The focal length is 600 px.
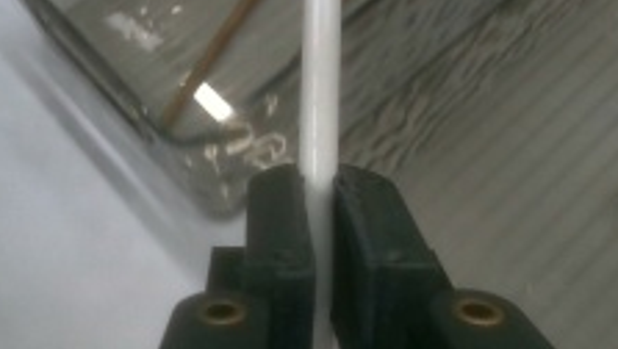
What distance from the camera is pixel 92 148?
0.274 meters

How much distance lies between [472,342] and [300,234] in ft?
0.088

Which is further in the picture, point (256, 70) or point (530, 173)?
point (256, 70)

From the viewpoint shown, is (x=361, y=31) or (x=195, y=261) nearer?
(x=361, y=31)

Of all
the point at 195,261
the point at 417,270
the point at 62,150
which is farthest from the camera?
the point at 62,150

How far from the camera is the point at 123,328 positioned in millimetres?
239

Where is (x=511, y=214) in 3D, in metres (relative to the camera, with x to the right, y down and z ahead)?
(0.083, 0.017, 0.256)

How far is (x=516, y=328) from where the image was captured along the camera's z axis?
68mm

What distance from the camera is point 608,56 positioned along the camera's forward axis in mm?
287

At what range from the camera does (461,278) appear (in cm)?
24.5

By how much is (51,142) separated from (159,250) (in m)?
0.078

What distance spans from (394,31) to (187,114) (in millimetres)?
103

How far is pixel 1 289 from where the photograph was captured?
0.246m

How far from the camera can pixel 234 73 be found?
0.288m

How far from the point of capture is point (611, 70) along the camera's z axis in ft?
0.930

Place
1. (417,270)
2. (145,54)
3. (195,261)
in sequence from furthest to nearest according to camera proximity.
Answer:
(145,54) → (195,261) → (417,270)

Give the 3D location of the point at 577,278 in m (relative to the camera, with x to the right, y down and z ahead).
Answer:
(0.105, 0.041, 0.245)

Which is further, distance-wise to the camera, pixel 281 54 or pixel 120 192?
pixel 281 54

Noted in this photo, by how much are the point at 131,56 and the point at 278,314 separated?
0.247 metres

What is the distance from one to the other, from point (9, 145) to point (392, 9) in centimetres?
18.6

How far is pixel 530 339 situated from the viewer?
6.6cm

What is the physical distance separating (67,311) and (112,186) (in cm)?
5.7

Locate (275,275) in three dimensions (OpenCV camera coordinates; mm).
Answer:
(-4, 12, 74)
